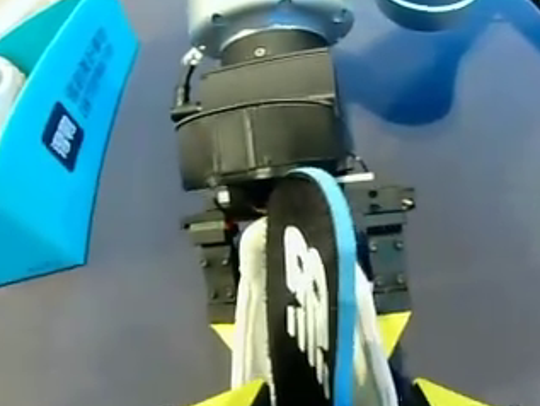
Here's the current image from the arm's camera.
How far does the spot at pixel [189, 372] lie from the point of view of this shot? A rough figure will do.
245 millimetres
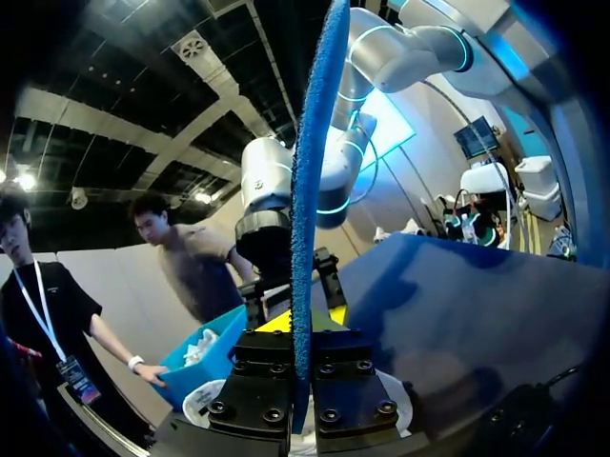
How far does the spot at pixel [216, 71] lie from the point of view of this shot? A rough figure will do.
2820 millimetres
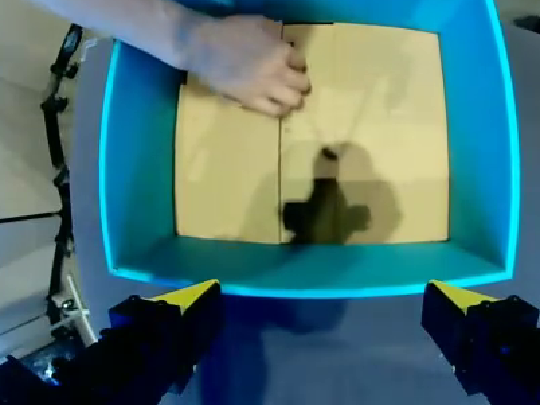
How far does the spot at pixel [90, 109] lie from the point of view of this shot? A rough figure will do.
400 millimetres
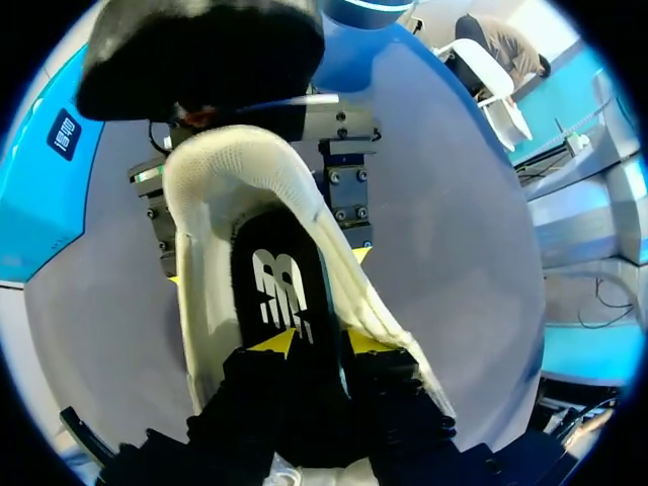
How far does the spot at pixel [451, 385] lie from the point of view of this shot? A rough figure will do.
169 millimetres
